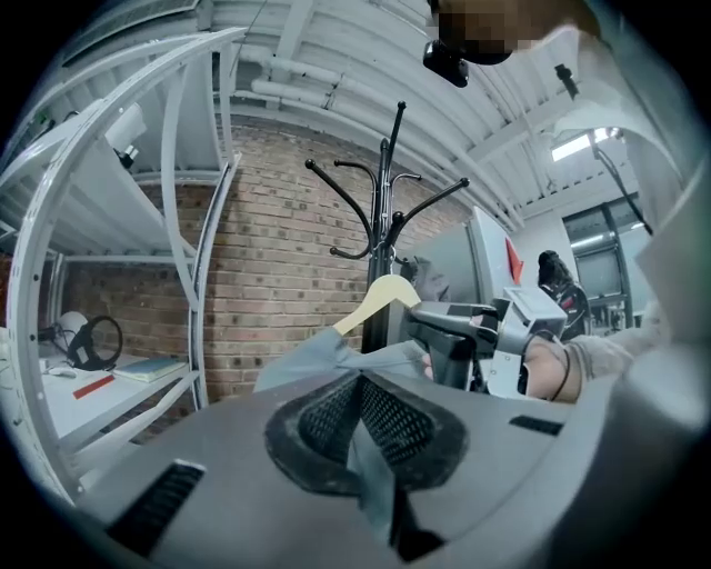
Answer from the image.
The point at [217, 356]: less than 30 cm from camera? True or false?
false
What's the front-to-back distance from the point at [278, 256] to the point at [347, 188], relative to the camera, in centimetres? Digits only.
26.0
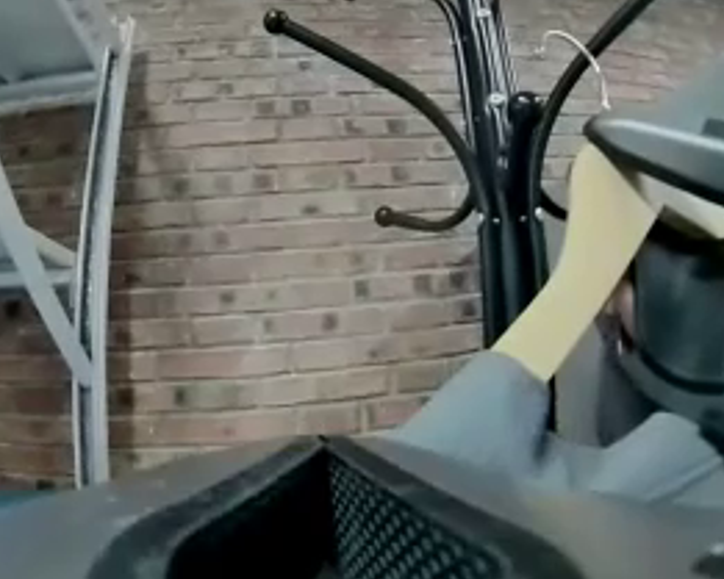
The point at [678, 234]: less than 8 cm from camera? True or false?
false
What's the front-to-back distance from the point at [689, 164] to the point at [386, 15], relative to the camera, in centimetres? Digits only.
81.4
